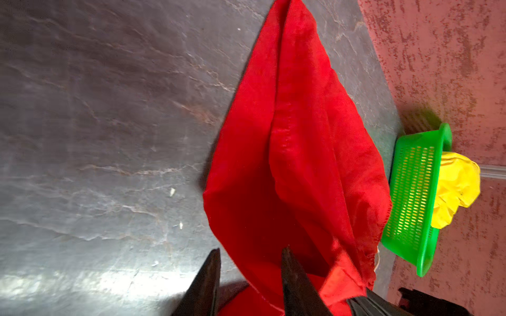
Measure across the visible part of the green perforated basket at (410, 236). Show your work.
Physical span ≈ 31.7 cm
Opposite edges: (406, 260), (425, 132)
Span in the image = √((425 − 406)² + (260 − 132)²) = 129 px
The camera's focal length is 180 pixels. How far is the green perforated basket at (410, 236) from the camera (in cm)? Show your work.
Distance = focal length × physical span / span in the image = 180 × 31.7 / 129 = 44.2 cm
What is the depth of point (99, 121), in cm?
11.2
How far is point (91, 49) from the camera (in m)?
0.107
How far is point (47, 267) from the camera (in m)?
0.104
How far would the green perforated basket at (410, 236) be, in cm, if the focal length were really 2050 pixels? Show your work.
Distance = focal length × physical span / span in the image = 2050 × 31.7 / 129 = 503.8 cm
